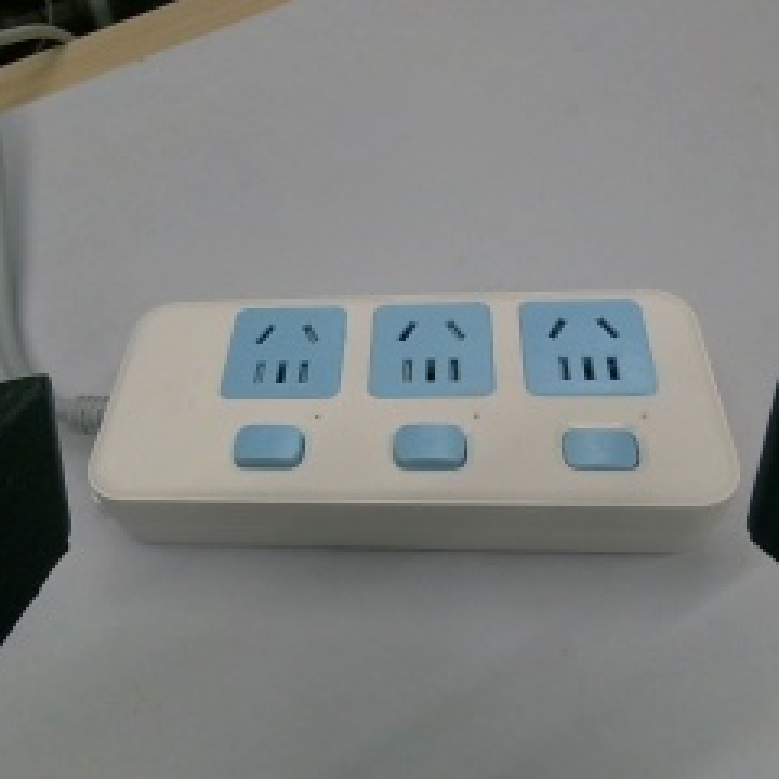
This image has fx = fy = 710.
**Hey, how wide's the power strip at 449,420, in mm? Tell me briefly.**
The breadth of the power strip at 449,420 is about 71 mm.

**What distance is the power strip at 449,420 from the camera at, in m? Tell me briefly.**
The power strip at 449,420 lies at roughly 0.183 m from the camera.

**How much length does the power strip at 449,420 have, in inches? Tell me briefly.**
End to end, the power strip at 449,420 spans about 6.4 in.

